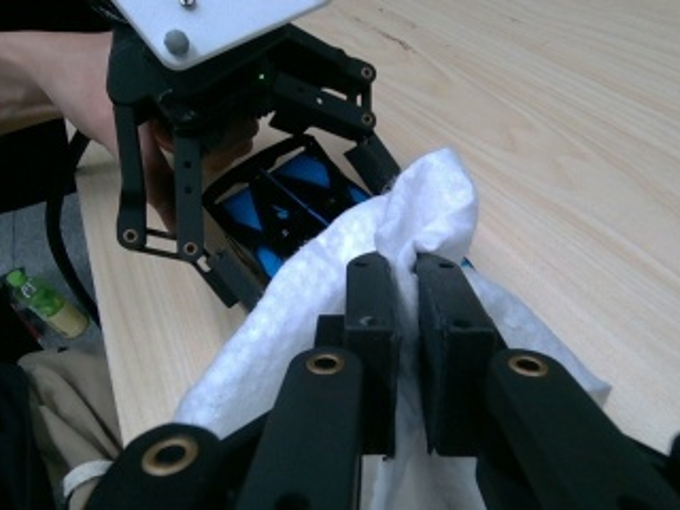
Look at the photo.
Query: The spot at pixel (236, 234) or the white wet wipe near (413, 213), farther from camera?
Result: spot at pixel (236, 234)
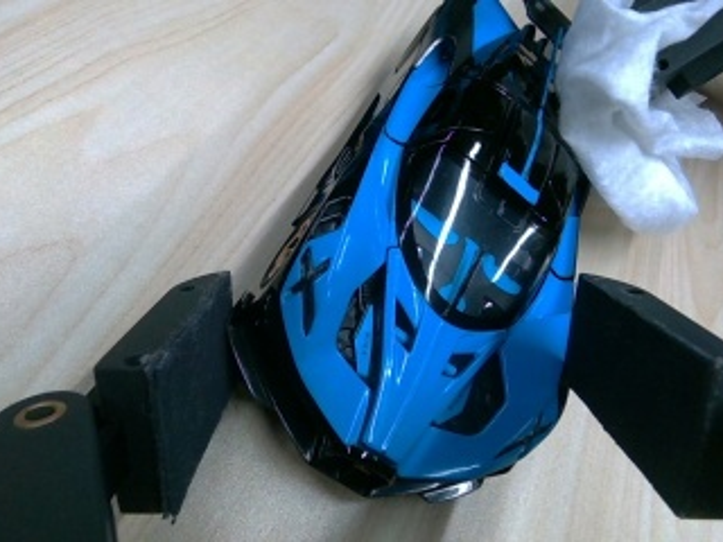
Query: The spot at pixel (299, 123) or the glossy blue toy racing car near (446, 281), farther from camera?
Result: spot at pixel (299, 123)
